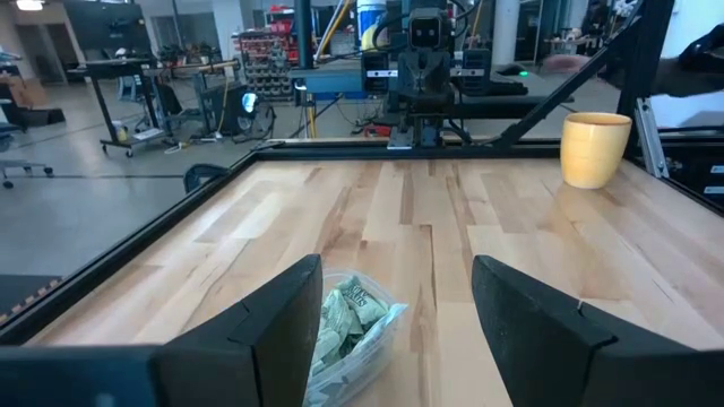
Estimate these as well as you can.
Input: Which is farther away in this picture, the point at [66, 113] or the point at [101, 184]?
(a) the point at [101, 184]
(b) the point at [66, 113]
Output: (b) the point at [66, 113]
Input: Which is farther away in this picture, the point at [350, 232] or the point at [58, 45]?
(a) the point at [58, 45]
(b) the point at [350, 232]
Output: (a) the point at [58, 45]
Input: Which is farther away in this picture, the point at [631, 258] or the point at [145, 199]?
(a) the point at [145, 199]
(b) the point at [631, 258]
Output: (a) the point at [145, 199]
Input: what is distance of the point at [604, 383] to the camera
(a) 0.03m
(b) 0.21m
(c) 0.11m
(d) 0.06m
Output: (d) 0.06m
Input: Determine the distance from the point at [145, 199] to the point at [604, 383].
(a) 2.51m
(b) 0.64m
(c) 1.59m
(d) 1.01m
Output: (a) 2.51m
Input: Please give distance of the point at [350, 232] from the point at [101, 184].
(a) 2.66m
(b) 4.12m
(c) 9.87m
(d) 6.38m
Output: (a) 2.66m
